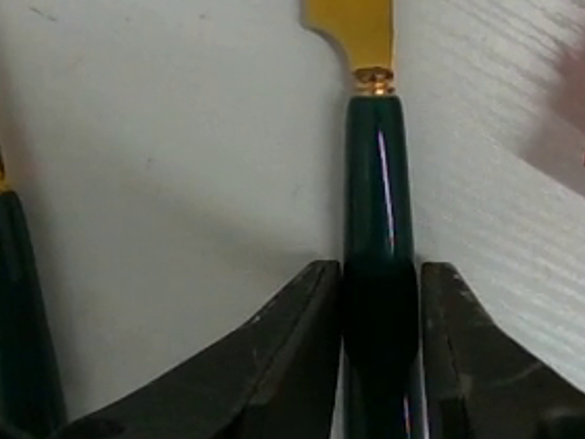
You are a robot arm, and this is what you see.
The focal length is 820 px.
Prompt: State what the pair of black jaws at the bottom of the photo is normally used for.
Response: gripping and holding objects

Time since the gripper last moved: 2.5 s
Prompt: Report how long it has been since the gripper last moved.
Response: 2.5 s

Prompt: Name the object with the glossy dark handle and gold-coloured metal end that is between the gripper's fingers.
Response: a table knife

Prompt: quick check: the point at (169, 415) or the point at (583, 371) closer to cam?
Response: the point at (169, 415)

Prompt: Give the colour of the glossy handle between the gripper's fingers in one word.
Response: green

